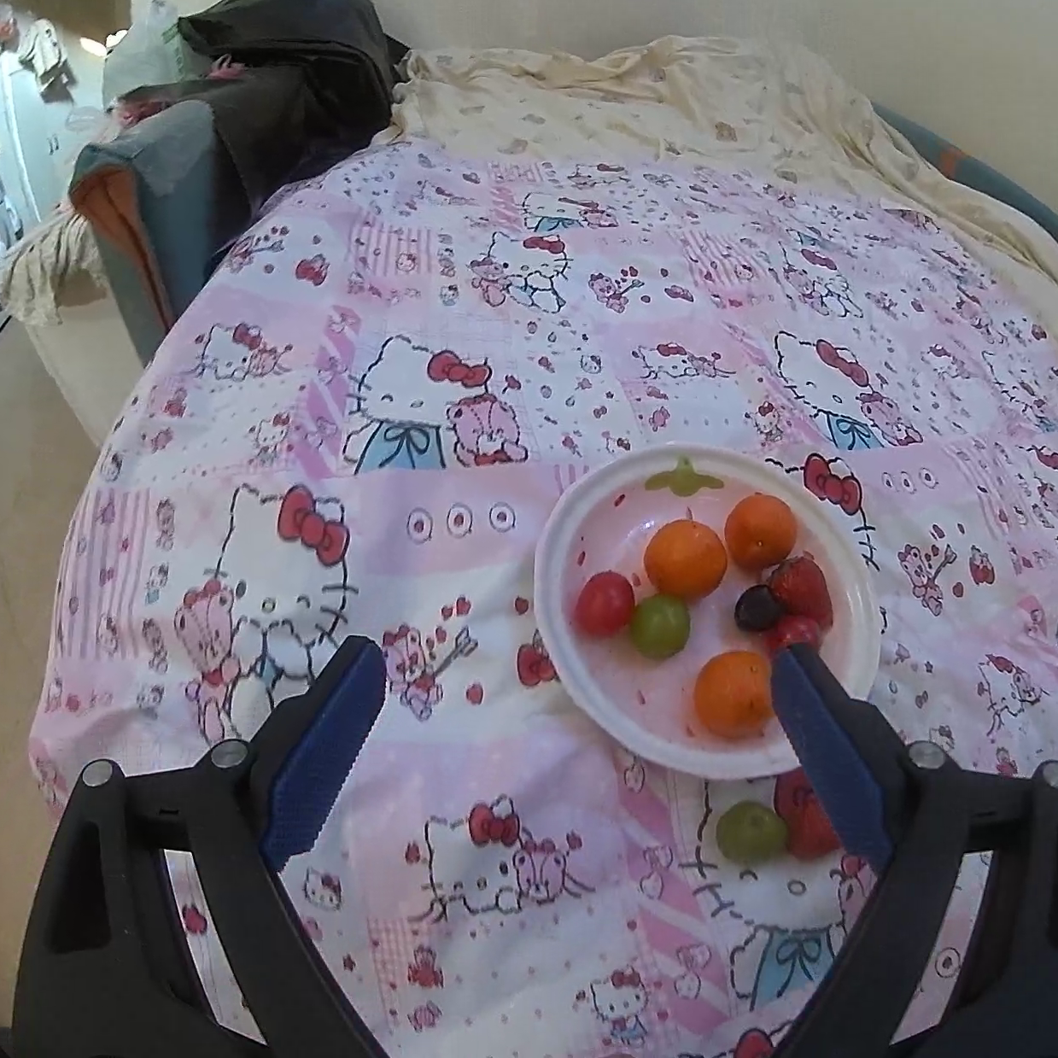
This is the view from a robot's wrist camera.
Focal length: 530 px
In terms of width, is the green fruit located at 660,626 smaller than 1 cm? Write 1 for yes and 0 for no.
Answer: 0
From this view, does the red tomato located at 604,607 appear narrower than 4 cm? Write 1 for yes and 0 for no.
Answer: 1
So if the green fruit located at 660,626 were to go to where the red tomato located at 604,607 is, what's that move in the camera's left/right, up/down and forward/back? Answer in cm. No need to be exact. Positive means right and down and forward.
Answer: (-3, -1, 0)
Express, in the camera's frame, the shift needed to bring the green fruit located at 660,626 to the location of the plate located at 604,522: left/right, up/down, forward/back. Answer in cm. No need to be exact. Count right and down and forward as positive.
Answer: (-3, -5, 5)
